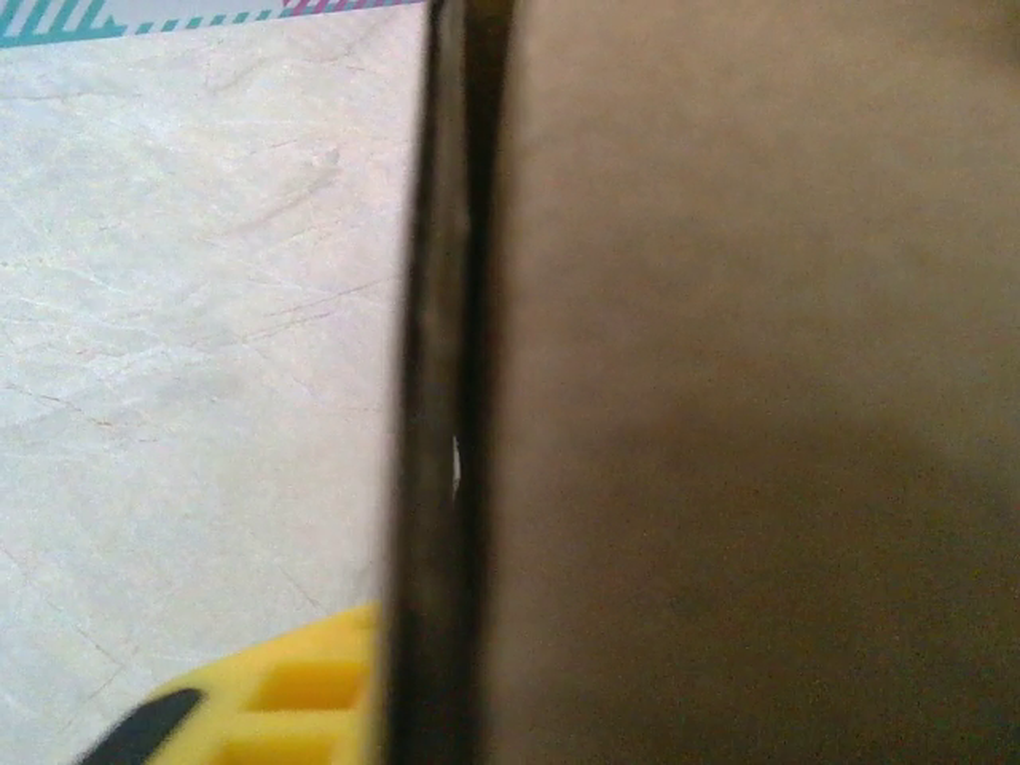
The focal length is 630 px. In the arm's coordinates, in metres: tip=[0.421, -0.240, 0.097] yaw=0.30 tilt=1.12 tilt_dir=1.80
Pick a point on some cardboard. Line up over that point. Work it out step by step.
Cardboard: pixel (748, 399)
Going straight down, the gripper lands at: (460, 716)
Gap right in the image ≈ 0.012 m
Gap up in the image ≈ 0.002 m
Image right, in the arm's axes = (cos(yaw), sin(yaw)) = (cos(0.30), sin(0.30)) = (0.955, 0.296)
Image up, in the arm's axes = (-sin(yaw), cos(yaw)) = (-0.296, 0.955)
Move = gap right × image right + gap up × image up = 0.012 × (0.955, 0.296) + 0.002 × (-0.296, 0.955) = (0.011, 0.005) m
Target = tip + move = (0.421, -0.240) + (0.011, 0.005) = (0.432, -0.235) m
Length of the move = √(0.011² + 0.005²) = 0.012 m
Lined up before the move (within 0.02 m)? 0.012 < 0.02, so yes
